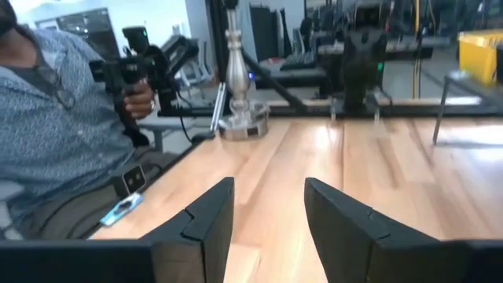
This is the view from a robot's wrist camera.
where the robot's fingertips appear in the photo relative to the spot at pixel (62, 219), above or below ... above
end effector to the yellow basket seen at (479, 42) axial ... 29.6 cm
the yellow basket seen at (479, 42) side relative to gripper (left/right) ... right
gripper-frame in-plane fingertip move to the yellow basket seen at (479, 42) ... right: 32.0 cm, then up: 6.3 cm
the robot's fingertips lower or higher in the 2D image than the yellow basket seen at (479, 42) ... lower
